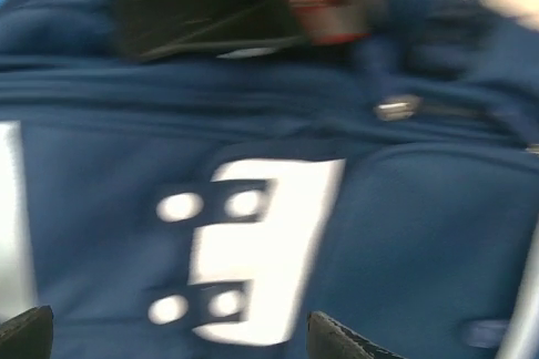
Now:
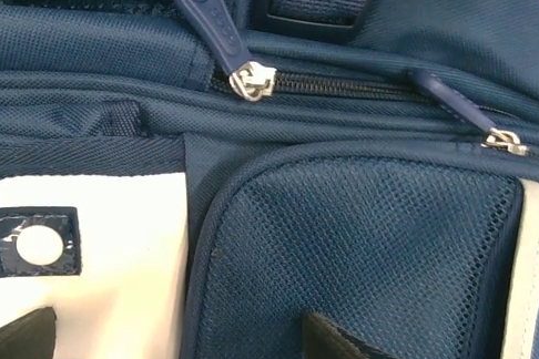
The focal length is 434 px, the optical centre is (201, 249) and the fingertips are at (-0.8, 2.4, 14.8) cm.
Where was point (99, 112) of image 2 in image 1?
[296, 122]
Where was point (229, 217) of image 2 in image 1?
[361, 184]
